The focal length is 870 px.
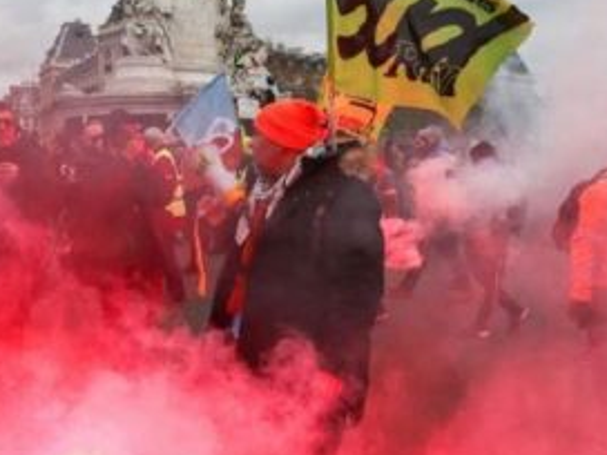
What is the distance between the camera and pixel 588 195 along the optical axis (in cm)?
514

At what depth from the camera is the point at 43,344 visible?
6228 millimetres

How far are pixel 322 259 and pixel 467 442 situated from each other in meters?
2.60

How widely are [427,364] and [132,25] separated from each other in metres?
20.7

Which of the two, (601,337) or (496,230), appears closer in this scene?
(601,337)

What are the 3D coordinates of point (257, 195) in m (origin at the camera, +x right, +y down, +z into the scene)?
(-0.22, -0.15, 4.02)

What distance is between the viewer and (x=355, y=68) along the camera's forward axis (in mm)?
4475

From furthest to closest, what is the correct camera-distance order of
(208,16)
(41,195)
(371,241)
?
(208,16) > (41,195) > (371,241)

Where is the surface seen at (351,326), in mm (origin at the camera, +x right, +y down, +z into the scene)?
(193, 408, 3561)

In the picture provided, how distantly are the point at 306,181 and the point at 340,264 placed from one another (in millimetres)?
383

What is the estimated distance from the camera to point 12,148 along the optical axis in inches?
267

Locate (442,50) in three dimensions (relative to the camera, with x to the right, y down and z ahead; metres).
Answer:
(0.73, -0.93, 4.68)

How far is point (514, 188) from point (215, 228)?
332cm

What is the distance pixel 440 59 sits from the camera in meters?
4.69

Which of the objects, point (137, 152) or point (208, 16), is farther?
point (208, 16)

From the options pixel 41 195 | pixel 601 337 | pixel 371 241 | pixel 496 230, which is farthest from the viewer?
pixel 496 230

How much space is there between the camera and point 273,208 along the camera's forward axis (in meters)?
3.72

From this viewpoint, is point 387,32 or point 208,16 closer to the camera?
point 387,32

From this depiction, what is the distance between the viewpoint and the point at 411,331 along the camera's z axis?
30.3ft

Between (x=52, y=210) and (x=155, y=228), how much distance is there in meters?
0.88

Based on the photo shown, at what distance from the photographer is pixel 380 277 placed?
359 centimetres

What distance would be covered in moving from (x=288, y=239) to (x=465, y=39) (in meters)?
1.79

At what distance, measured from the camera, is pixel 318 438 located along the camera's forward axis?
365 cm
